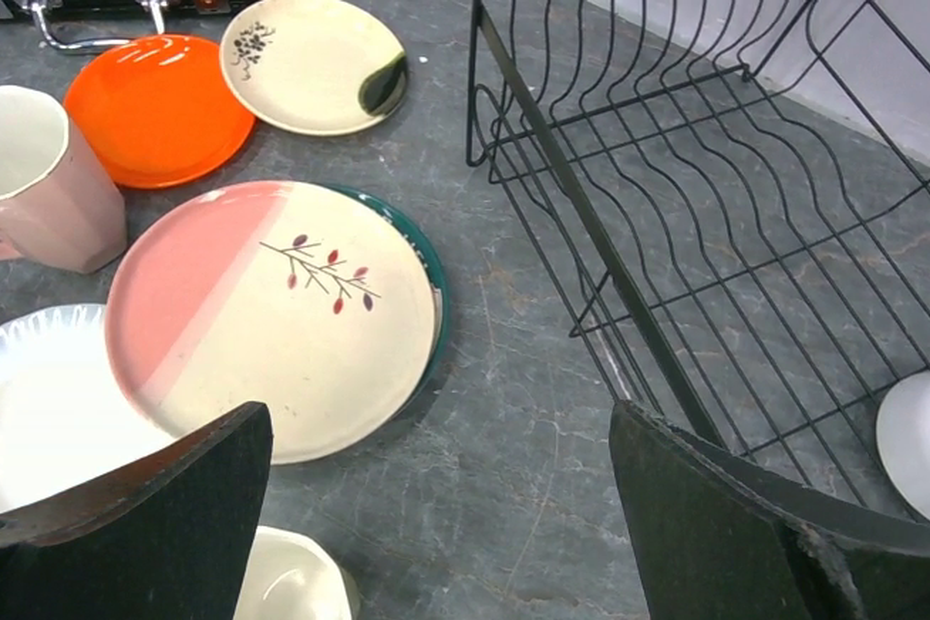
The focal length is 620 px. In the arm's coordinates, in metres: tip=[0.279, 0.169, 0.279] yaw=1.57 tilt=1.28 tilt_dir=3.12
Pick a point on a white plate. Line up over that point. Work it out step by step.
White plate: pixel (24, 425)
Where the gripper would land: (424, 529)
Offset right in the picture ≈ -0.259 m
Offset up in the picture ≈ 0.062 m
Picture right, in the arm's axes = (cos(yaw), sin(yaw)) = (cos(1.57), sin(1.57)) = (0.001, 1.000)
Picture up, in the arm's axes = (-sin(yaw), cos(yaw)) = (-1.000, 0.001)
Move = offset right × picture right + offset up × picture up = -0.259 × (0.001, 1.000) + 0.062 × (-1.000, 0.001) = (-0.062, -0.259) m
Goal = tip + move = (0.279, 0.169) + (-0.062, -0.259) = (0.217, -0.090) m
Distance to move = √((-0.062)² + (-0.259)²) = 0.266 m
Already lined up (within 0.02 m)? 0.266 ≥ 0.02, so no
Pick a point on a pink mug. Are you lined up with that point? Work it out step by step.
Pink mug: pixel (12, 171)
Where the gripper would land: (424, 529)
Offset right in the picture ≈ -0.270 m
Offset up in the picture ≈ 0.214 m
Picture right, in the arm's axes = (cos(yaw), sin(yaw)) = (cos(1.57), sin(1.57)) = (0.001, 1.000)
Picture up, in the arm's axes = (-sin(yaw), cos(yaw)) = (-1.000, 0.001)
Move = offset right × picture right + offset up × picture up = -0.270 × (0.001, 1.000) + 0.214 × (-1.000, 0.001) = (-0.214, -0.270) m
Goal = tip + move = (0.279, 0.169) + (-0.214, -0.270) = (0.065, -0.101) m
Distance to move = √((-0.214)² + (-0.270)²) = 0.345 m
Lined up (within 0.02 m)? 0.345 ≥ 0.02, so no
